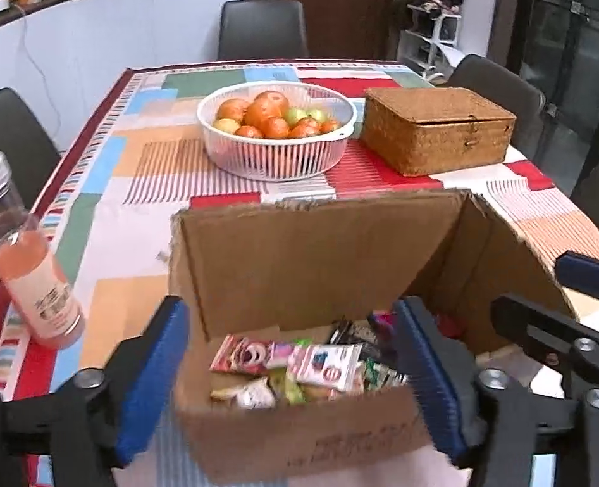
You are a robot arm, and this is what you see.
[request] Tell me the distance from the viewpoint to the open cardboard box near x=296, y=254.
[reply] approx. 11.7 inches
[request] Give me the depth of the surface at x=277, y=14.
[reply] approx. 58.9 inches
[request] What's the distance to the pink drink bottle near x=27, y=261 from the camera position?
[reply] approx. 10.4 inches
[request] What's the distance to the lidded wicker box near x=438, y=131 from the camera position?
[reply] approx. 21.6 inches
[request] Depth-wise, the surface at x=589, y=282 or the surface at x=124, y=62: which comes first?
[reply] the surface at x=589, y=282
